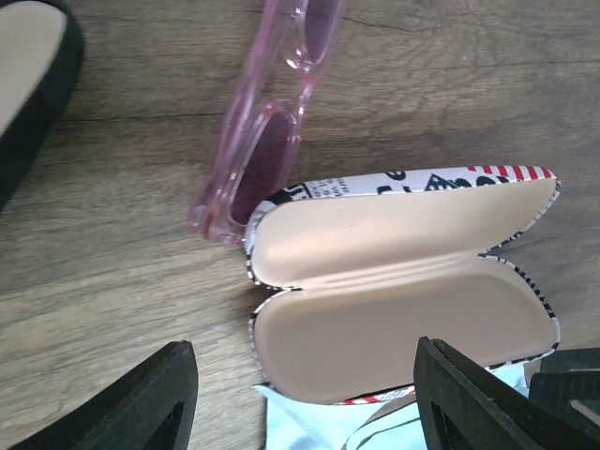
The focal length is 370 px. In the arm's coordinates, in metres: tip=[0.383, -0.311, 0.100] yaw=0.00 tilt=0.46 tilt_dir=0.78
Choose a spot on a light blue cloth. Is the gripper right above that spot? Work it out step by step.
Light blue cloth: at (388, 431)
Going straight down, the gripper lands at: (245, 280)
Offset right in the picture ≈ 0.082 m
Offset up in the picture ≈ -0.102 m
Picture right, in the arm's axes = (cos(yaw), sin(yaw)) = (cos(0.00), sin(0.00)) = (1.000, 0.000)
Picture up, in the arm's axes = (-sin(yaw), cos(yaw)) = (0.000, 1.000)
Move = offset right × picture right + offset up × picture up = 0.082 × (1.000, 0.000) + (-0.102) × (0.000, 1.000) = (0.082, -0.102) m
New position = tip + move = (0.383, -0.311) + (0.082, -0.102) = (0.465, -0.413) m
Distance to move = √(0.082² + (-0.102)²) = 0.131 m
Lined up (within 0.02 m)? 0.131 ≥ 0.02, so no
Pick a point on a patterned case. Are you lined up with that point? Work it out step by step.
Patterned case: at (409, 182)
Going straight down, the gripper lands at: (245, 280)
Offset right in the picture ≈ 0.061 m
Offset up in the picture ≈ 0.046 m
Picture right, in the arm's axes = (cos(yaw), sin(yaw)) = (cos(0.00), sin(0.00)) = (1.000, 0.000)
Picture up, in the arm's axes = (-sin(yaw), cos(yaw)) = (0.000, 1.000)
Move = offset right × picture right + offset up × picture up = 0.061 × (1.000, 0.000) + 0.046 × (0.000, 1.000) = (0.061, 0.046) m
New position = tip + move = (0.383, -0.311) + (0.061, 0.046) = (0.444, -0.265) m
Distance to move = √(0.061² + 0.046²) = 0.076 m
Lined up (within 0.02 m)? 0.076 ≥ 0.02, so no
